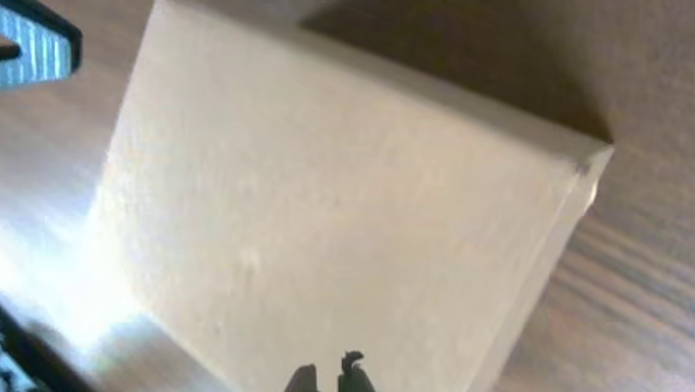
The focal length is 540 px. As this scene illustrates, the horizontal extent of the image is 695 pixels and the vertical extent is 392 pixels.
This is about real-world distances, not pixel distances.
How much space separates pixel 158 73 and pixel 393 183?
12.6cm

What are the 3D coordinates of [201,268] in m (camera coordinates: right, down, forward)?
(-0.066, 0.033, 0.242)

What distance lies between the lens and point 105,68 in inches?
16.69

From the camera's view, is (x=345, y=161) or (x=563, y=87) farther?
(x=563, y=87)

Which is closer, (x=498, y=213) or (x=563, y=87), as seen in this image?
(x=498, y=213)

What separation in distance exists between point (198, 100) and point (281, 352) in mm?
113

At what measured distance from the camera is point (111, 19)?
0.411 metres

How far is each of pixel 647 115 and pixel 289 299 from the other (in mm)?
173

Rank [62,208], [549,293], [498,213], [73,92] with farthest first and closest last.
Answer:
[62,208] > [73,92] > [549,293] > [498,213]

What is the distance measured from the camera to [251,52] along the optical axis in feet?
0.699

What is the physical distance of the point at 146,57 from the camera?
244mm

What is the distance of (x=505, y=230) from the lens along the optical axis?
0.559 ft

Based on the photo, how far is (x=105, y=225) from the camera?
0.276 m

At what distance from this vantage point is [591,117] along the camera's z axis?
24.8 centimetres

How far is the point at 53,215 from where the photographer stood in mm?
488

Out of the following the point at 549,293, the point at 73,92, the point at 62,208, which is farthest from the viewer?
the point at 62,208

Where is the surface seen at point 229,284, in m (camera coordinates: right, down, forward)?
(-0.052, 0.039, 0.234)

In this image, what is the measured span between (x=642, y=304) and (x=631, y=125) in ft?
0.267

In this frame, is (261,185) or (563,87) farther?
(563,87)

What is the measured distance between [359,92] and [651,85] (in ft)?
0.441

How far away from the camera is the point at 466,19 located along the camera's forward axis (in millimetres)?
271

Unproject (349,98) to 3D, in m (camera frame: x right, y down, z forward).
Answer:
(0.000, -0.035, 0.193)

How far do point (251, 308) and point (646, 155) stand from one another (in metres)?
0.185
